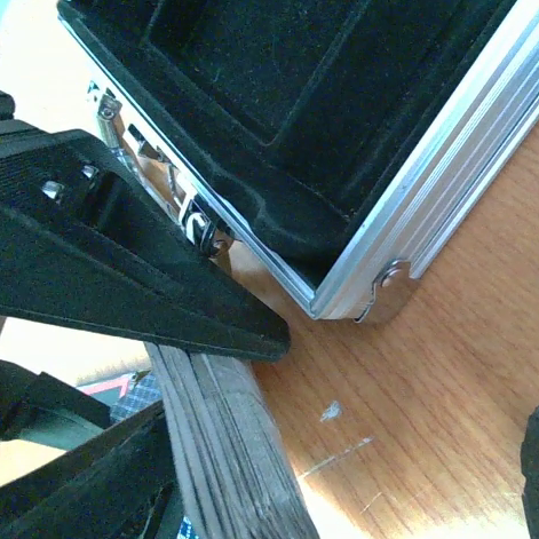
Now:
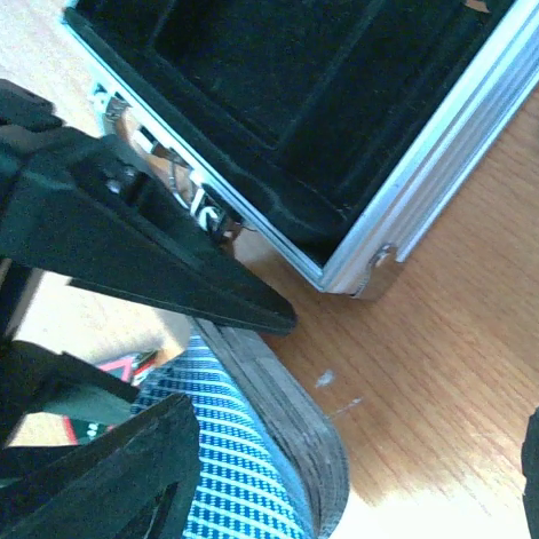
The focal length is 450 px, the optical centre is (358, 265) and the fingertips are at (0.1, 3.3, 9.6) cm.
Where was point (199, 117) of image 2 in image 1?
[188, 112]
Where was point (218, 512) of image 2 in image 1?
out of view
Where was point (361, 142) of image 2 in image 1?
[369, 134]
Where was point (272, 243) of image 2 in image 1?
[260, 257]
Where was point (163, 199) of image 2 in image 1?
[135, 203]
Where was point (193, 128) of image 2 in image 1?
[176, 125]
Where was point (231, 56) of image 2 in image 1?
[232, 43]
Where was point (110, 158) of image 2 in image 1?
[61, 156]
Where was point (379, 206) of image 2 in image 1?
[381, 214]
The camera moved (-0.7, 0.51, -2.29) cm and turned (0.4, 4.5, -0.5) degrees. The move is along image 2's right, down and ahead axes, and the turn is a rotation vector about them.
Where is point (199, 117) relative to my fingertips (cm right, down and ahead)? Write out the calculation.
Match in image 1: (188, 112)
Lens distortion: small
With the camera's turn undone = (188, 112) rotated by (-0.4, -4.5, 0.5) degrees = (148, 109)
Disparity in x = 148 - 199 = -51 px
Pixels from centre = 148 - 358 = -210 px
Depth = (focal length * move right - pixels from centre * move ahead) / disparity = (450 * (-0.7) - (-210) * (-2.29)) / (-51) = (-315 - 480.9) / (-51) = -795.9 / (-51) = 15.6 cm
Right of the camera = (x - centre x) * depth / focal length = (199 - 358) * 15.6 / 450 = -5.5 cm
Down from the camera = (y - centre y) * depth / focal length = (117 - 265) * 15.6 / 450 = -5.1 cm
From the fingertips = (right, down, depth) - fingertips = (-5.5, -5.1, 15.6) - (0.1, 3.3, 9.6) = (-5.6, -8.4, 6.0) cm
If I closed now, would that point be between the fingertips? no
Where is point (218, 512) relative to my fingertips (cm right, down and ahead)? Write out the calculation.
Match in image 1: out of view, so can't triangulate
Depth: about 10.2 cm
Right of the camera = (x - centre x) * depth / focal length = (218 - 358) * 10.2 / 450 = -3.2 cm
Down from the camera = (y - centre y) * depth / focal length = (512 - 265) * 10.2 / 450 = 5.6 cm
From the fingertips = (right, down, depth) - fingertips = (-3.2, 5.6, 10.2) - (0.1, 3.3, 9.6) = (-3.3, 2.3, 0.6) cm
If I closed now, would that point be between the fingertips? no
